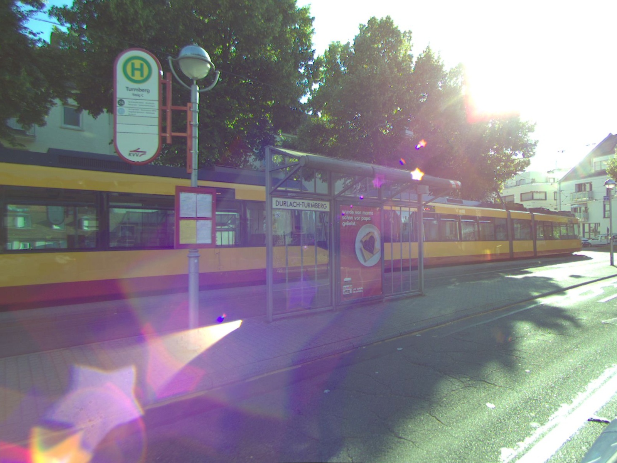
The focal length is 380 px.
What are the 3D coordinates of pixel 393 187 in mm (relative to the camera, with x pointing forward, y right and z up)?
(8245, 1846, 921)

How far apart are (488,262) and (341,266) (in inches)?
583

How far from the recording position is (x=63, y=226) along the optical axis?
27.3 feet

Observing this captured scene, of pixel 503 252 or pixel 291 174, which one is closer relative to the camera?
pixel 291 174

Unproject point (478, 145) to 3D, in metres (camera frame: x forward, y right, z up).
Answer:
(25.51, 11.55, 5.58)

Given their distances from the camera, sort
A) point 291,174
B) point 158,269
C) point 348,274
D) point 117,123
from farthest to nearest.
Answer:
point 158,269 → point 348,274 → point 291,174 → point 117,123

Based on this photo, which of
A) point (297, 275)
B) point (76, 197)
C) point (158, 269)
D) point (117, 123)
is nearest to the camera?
point (117, 123)

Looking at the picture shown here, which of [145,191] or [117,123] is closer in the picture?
[117,123]

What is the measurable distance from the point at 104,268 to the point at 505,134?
968 inches

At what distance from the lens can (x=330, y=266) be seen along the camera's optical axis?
6932 millimetres

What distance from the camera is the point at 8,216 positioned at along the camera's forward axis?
778 centimetres

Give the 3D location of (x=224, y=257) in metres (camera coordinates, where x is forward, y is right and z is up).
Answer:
(10.58, -2.29, -0.67)

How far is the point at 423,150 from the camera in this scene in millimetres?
25021

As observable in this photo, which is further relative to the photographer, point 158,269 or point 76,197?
point 76,197

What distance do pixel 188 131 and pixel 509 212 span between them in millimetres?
21247

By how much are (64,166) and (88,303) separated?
2.99 m

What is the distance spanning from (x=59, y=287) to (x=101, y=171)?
2591mm

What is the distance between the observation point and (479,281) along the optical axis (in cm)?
1084

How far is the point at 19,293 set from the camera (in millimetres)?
7826

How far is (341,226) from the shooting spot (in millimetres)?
6980

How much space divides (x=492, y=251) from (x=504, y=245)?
1.42 m

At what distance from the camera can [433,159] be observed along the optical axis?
24350 millimetres

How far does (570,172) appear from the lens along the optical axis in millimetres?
62067
